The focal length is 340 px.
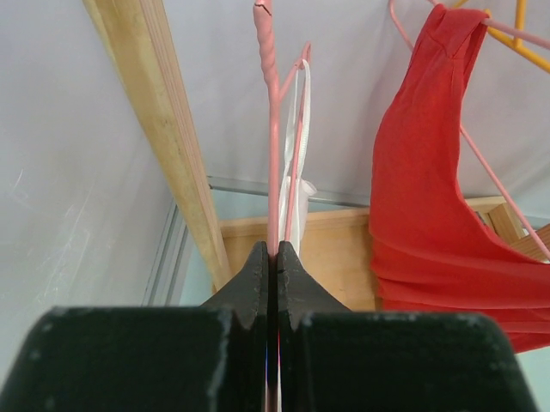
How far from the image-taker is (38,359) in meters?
0.03

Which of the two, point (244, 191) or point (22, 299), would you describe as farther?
point (244, 191)

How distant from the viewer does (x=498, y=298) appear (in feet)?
1.04

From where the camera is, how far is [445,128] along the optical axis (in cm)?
32.7

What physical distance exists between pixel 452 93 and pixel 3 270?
1.397 ft

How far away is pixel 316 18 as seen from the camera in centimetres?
38.0

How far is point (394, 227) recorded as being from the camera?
18.52 inches

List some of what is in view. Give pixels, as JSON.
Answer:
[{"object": "white strap", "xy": [302, 137]}]

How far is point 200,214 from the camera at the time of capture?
9.65 inches

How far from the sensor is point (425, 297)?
42.7 cm

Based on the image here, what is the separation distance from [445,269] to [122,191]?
437 millimetres

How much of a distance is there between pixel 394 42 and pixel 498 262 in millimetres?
268

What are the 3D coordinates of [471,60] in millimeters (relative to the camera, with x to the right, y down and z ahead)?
(171, -131, 295)

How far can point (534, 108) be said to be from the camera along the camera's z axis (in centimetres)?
45.5

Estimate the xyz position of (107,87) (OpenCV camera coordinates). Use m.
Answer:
(-0.207, -0.148, 0.405)

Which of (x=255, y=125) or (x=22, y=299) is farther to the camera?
(x=255, y=125)

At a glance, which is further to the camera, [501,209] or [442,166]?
[501,209]

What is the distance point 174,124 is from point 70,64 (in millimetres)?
257
